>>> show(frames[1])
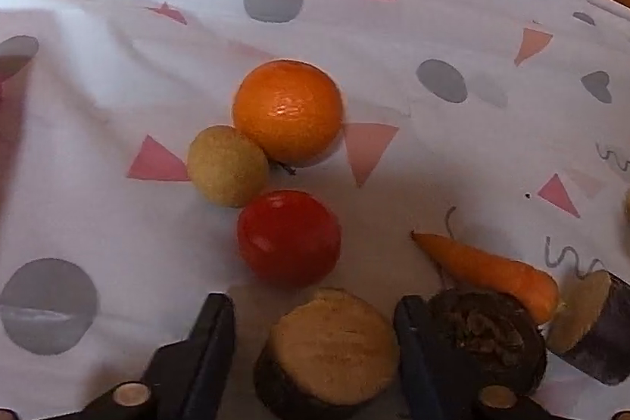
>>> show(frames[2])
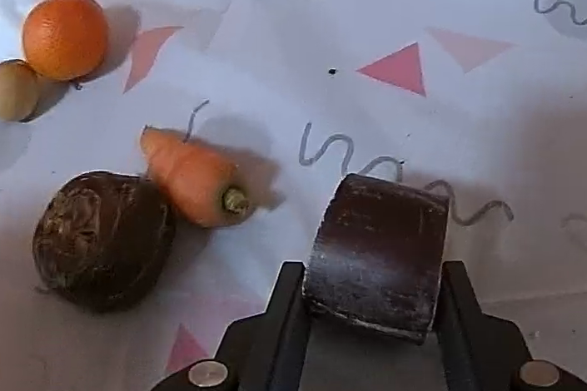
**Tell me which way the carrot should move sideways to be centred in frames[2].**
right

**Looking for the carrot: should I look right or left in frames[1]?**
right

